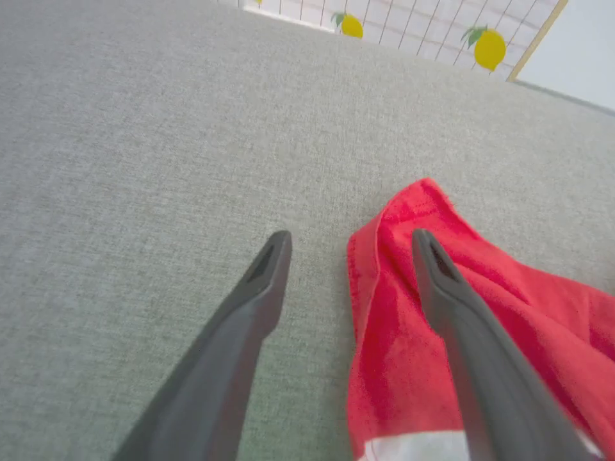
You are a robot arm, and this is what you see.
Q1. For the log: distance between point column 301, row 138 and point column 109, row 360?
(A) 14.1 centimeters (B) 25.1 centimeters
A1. (A) 14.1 centimeters

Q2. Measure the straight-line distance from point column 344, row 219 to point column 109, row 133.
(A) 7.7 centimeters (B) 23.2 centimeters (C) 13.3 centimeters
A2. (C) 13.3 centimeters

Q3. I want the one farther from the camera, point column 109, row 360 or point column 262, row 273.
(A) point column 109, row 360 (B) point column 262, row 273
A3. (A) point column 109, row 360

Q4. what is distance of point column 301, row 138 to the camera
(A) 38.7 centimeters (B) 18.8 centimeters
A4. (B) 18.8 centimeters

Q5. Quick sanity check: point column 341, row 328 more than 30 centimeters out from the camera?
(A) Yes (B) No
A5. (B) No

